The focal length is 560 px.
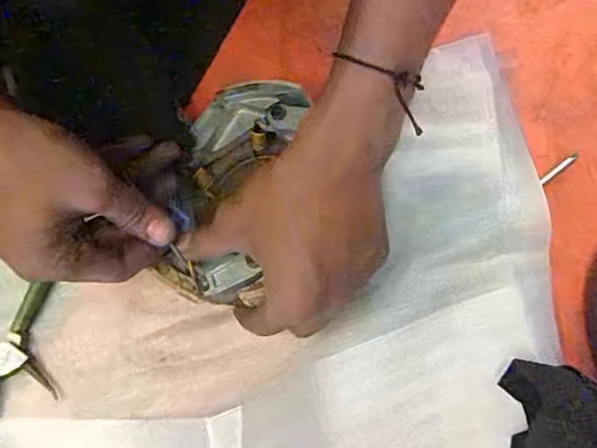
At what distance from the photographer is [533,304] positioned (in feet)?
1.041

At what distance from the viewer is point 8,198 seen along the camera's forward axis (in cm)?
28.1

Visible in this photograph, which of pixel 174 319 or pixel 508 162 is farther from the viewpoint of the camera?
pixel 174 319

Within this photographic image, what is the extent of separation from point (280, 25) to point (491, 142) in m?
0.197

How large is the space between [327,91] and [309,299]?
0.338 ft

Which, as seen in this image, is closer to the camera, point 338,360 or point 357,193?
point 357,193

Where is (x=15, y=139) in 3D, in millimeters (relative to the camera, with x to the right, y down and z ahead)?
(-126, -39, 275)

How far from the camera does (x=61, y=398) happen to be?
366mm

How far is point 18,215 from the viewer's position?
28.6 centimetres

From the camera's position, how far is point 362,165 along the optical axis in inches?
10.50

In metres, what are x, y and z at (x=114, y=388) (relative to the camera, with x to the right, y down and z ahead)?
(-0.106, 0.097, 0.364)

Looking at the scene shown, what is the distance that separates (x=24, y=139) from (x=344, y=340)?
19.4cm

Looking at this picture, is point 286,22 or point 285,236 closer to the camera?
point 285,236

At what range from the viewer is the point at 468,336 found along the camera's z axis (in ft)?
1.059

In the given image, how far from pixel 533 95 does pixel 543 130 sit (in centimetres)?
2.8

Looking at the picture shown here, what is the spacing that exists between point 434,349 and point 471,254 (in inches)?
2.37

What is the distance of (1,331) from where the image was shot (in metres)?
0.380

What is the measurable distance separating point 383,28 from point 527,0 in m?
0.244

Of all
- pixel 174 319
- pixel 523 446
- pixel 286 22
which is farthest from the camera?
pixel 286 22

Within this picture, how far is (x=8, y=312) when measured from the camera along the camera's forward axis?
383 millimetres

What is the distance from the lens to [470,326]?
0.324m

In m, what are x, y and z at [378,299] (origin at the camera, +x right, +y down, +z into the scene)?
(0.049, 0.045, 0.337)

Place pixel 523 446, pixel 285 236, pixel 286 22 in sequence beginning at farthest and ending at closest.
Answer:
pixel 286 22 > pixel 523 446 > pixel 285 236
